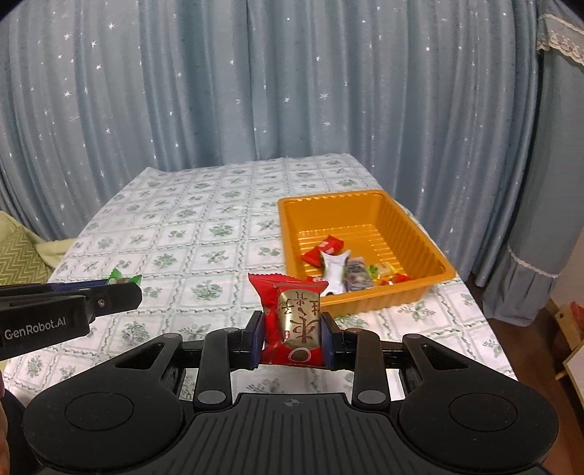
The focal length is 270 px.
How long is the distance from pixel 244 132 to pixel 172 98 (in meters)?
0.30

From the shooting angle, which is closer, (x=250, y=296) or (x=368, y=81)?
(x=250, y=296)

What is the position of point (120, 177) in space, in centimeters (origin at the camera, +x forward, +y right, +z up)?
(93.5, -70.1, 31.1)

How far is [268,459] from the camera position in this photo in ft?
0.13

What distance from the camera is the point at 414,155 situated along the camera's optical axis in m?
0.96

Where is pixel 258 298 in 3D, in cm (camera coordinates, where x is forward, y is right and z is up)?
(39.6, -4.8, -6.6)

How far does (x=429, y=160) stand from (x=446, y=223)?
0.47 metres

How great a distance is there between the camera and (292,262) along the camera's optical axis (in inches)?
14.15

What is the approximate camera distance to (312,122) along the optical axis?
35.02 inches

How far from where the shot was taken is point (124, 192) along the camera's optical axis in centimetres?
78.5

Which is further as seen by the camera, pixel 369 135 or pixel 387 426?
pixel 369 135

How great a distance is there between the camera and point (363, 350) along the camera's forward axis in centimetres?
8.1

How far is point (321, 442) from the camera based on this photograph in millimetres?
43

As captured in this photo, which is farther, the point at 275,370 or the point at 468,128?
the point at 468,128

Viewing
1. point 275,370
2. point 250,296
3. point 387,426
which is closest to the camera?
point 387,426

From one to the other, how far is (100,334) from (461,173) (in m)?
1.43

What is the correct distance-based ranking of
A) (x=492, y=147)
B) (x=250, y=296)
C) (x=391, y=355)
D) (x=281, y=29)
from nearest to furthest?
(x=391, y=355), (x=250, y=296), (x=281, y=29), (x=492, y=147)

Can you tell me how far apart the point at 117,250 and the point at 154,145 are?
21.52 inches

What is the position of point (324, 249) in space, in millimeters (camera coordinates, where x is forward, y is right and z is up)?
(438, 53, 7)

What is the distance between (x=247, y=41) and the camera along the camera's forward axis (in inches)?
26.96

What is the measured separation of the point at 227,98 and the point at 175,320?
0.74 metres

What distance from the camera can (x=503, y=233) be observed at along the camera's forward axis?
1.09 m

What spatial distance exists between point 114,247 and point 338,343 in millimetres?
608
